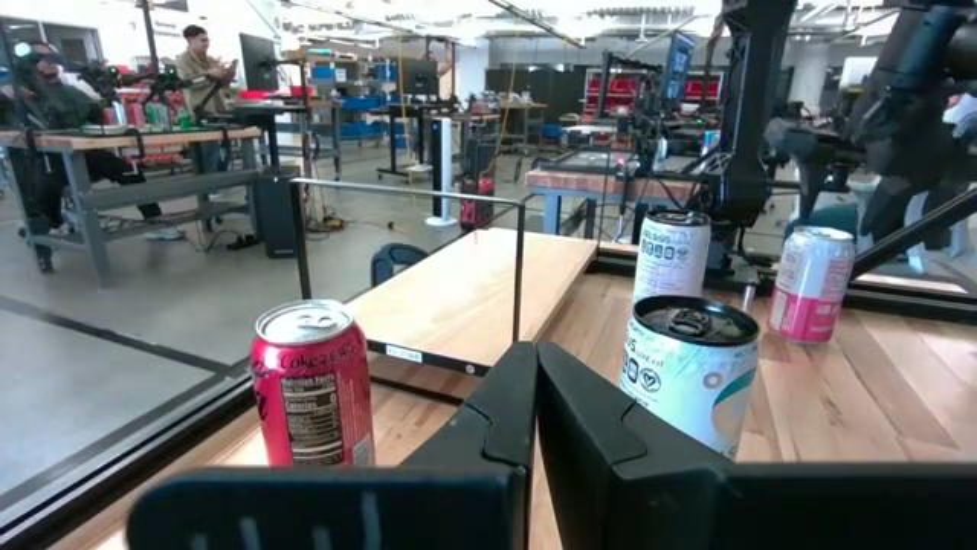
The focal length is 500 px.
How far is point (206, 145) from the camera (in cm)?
350.3
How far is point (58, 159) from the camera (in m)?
2.874
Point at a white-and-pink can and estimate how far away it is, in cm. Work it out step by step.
Pixel: (819, 246)
Endpoints: (796, 341), (824, 228)
Size in pixels = √((824 − 796)² + (341 − 228)²) = 116 px
Physical size ≈ 12.8 cm
Distance = focal length × physical size ÷ size in pixels = 500 × 12.8 ÷ 116 = 55.2 cm
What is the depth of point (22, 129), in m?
2.667
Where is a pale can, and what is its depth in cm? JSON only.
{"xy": [690, 346], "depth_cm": 20.5}
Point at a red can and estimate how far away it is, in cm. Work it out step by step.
Pixel: (310, 368)
Endpoints: (254, 387), (368, 381)
Size in pixels = √((368 − 254)² + (387 − 381)²) = 114 px
Physical size ≈ 6.1 cm
Distance = focal length × physical size ÷ size in pixels = 500 × 6.1 ÷ 114 = 26.8 cm
